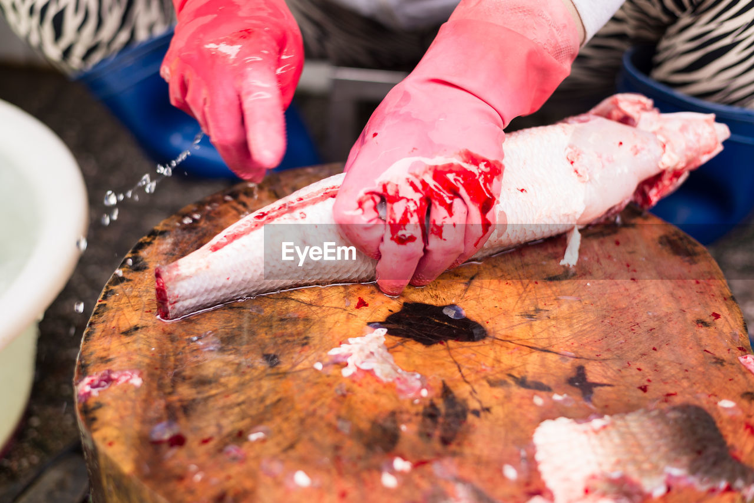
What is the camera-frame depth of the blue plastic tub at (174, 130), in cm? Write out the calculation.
Edge pixels: (113, 55), (298, 167)
Real size across the view: about 18.3 cm
Size in the image = sqrt((298 - 113)^2 + (167 - 55)^2) = 216 px
Focal length: about 1290 px
Distance = focal length * real size / size in the image = 1290 * 18.3 / 216 = 109.3 cm
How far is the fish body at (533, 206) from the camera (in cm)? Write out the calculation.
Edge pixels: (158, 300), (728, 137)
Real size across the view: about 37.2 cm
Size in the image = sqrt((728 - 158)^2 + (300 - 137)^2) = 593 px
Distance = focal length * real size / size in the image = 1290 * 37.2 / 593 = 80.9 cm
